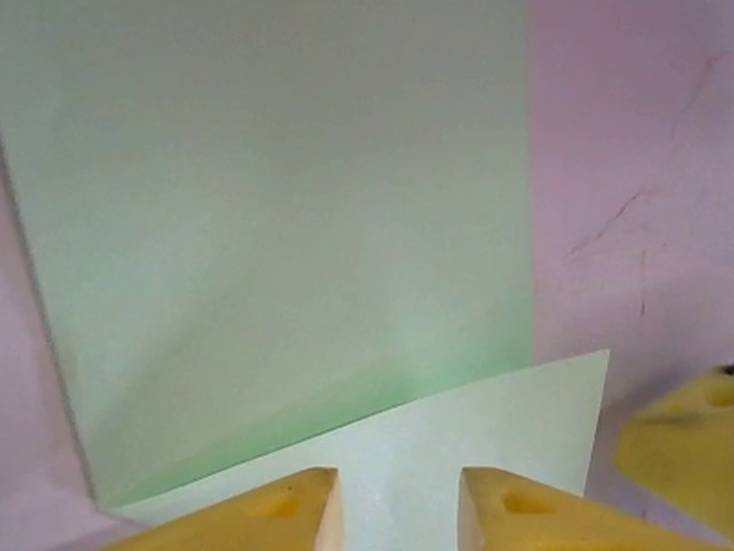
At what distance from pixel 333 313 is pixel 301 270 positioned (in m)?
0.011

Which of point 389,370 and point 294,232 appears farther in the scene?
point 389,370

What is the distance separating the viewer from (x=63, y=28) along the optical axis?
0.092m

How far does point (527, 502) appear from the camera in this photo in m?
0.082

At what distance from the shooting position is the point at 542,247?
170 millimetres

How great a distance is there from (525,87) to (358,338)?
66 mm

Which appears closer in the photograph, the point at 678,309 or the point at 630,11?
the point at 630,11

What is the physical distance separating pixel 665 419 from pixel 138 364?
13.4 cm

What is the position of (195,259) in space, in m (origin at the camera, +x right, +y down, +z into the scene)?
(-0.026, -0.002, 0.112)

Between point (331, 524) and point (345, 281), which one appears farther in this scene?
point (345, 281)

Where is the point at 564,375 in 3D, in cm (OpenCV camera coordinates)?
(5.1, 2.6, 18.6)

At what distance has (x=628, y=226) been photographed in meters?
0.194

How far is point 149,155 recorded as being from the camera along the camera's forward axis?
0.339 feet

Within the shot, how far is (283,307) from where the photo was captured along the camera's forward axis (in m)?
0.124

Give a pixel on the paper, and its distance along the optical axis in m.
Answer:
[278,109], 0.116 m

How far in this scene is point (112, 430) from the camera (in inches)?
4.27

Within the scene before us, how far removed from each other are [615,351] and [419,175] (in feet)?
0.314

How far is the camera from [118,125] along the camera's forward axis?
100 mm
